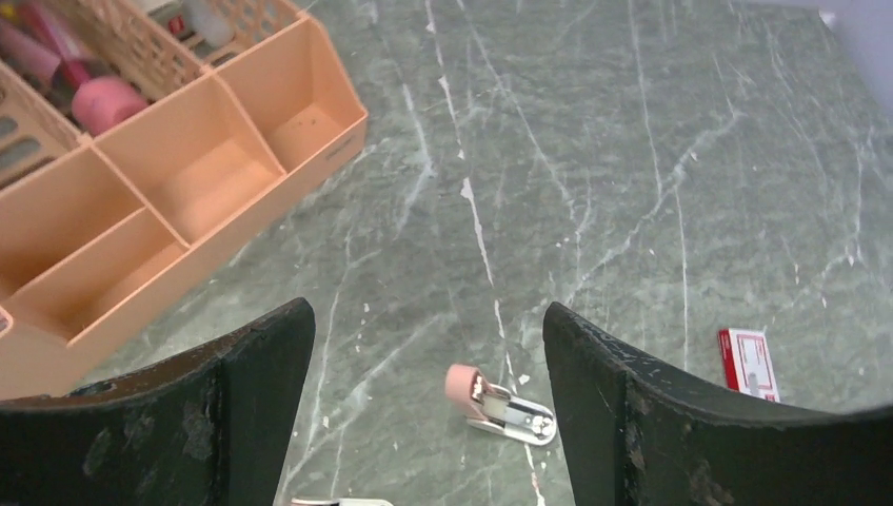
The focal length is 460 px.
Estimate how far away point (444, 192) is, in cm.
39.0
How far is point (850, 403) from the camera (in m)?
0.40
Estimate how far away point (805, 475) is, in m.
0.05
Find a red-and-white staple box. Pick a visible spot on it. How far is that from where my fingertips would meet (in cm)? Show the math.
Where the fingertips would meet: pixel (426, 309), depth ≈ 14.9 cm
Red-and-white staple box: pixel (748, 364), depth ≈ 37.5 cm
Ahead = object depth − fingertip depth = 37.5 − 14.9 = 22.6 cm
Right of the fingertips ≈ 25.8 cm
Down from the fingertips ≈ 7.3 cm
Total distance = √(ahead² + right² + down²) = √(22.6² + 25.8² + 7.3²) = 35.1 cm
